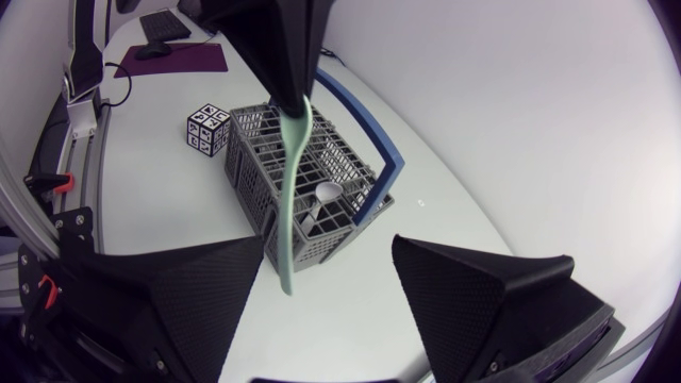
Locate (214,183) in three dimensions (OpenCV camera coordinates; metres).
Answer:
(-0.188, 0.007, 0.360)

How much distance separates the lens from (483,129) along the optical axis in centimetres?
62.8

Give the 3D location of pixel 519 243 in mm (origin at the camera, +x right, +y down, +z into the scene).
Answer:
(601, 203, 577)

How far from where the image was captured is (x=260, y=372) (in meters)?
0.207

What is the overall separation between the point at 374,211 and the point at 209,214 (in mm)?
235

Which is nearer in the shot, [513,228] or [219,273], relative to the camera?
[219,273]

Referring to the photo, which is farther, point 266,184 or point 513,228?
point 513,228

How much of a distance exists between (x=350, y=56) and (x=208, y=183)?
88.3cm

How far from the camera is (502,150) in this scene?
59.2 cm

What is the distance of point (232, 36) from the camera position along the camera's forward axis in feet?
0.313

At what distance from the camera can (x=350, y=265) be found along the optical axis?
1.189 ft

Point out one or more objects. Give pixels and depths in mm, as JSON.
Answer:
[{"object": "blue handle", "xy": [380, 134], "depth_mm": 219}]

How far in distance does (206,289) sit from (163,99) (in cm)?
54.9

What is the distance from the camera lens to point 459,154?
28.10 inches

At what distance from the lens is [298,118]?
0.139m

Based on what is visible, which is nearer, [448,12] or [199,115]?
[199,115]

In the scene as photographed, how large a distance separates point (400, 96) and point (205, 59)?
691mm

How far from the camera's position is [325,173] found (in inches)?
11.57
